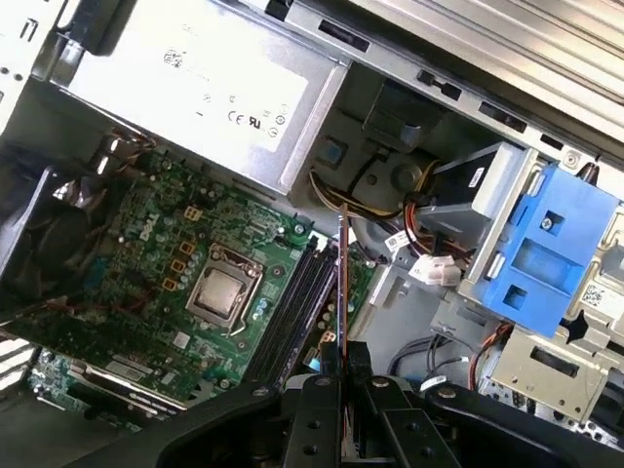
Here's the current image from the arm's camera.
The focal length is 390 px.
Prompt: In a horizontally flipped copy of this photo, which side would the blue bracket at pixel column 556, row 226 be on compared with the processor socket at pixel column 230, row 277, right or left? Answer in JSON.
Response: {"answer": "left"}

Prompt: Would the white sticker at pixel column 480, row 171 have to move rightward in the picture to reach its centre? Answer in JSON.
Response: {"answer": "no"}

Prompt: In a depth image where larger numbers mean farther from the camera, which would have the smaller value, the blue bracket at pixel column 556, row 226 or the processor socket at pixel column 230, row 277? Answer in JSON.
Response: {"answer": "the blue bracket"}

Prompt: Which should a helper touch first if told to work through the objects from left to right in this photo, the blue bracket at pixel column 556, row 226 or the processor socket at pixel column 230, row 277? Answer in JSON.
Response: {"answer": "the processor socket"}

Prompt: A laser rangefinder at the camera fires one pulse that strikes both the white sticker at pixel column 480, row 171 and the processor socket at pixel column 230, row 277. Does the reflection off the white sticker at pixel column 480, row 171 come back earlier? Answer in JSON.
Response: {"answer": "yes"}

